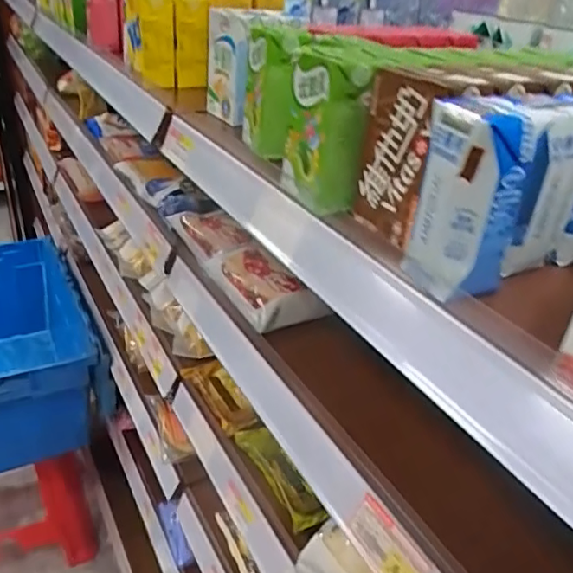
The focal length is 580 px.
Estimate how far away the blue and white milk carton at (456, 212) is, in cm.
31.5
